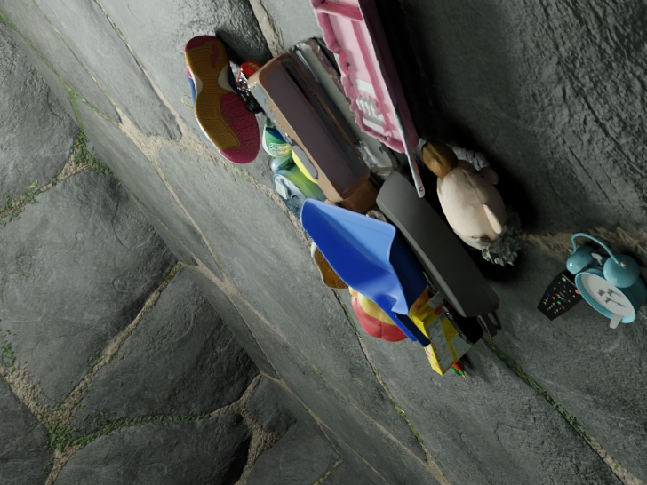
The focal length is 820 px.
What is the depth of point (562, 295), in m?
1.005
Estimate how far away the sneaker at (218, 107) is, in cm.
128.5
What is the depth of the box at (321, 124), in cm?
110.9
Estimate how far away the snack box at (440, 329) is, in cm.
131.8
